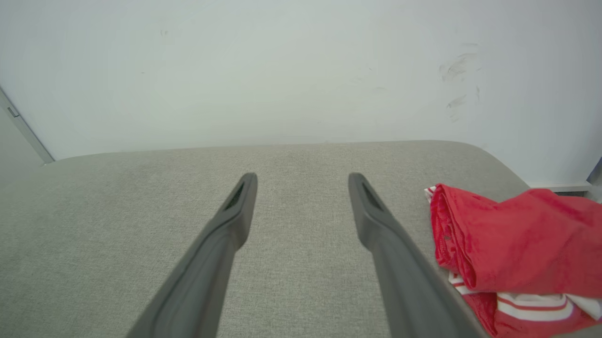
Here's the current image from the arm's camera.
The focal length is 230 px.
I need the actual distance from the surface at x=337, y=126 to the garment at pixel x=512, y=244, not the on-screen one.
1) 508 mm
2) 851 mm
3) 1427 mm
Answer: 1
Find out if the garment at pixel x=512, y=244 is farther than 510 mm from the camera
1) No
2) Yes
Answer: 1
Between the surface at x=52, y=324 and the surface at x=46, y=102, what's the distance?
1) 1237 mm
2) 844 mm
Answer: 2
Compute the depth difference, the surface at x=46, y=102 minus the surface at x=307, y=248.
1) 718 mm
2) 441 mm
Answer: 2
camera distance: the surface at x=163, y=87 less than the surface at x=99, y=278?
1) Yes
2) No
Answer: 2
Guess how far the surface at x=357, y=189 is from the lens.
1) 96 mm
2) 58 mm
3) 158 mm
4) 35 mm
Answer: 1
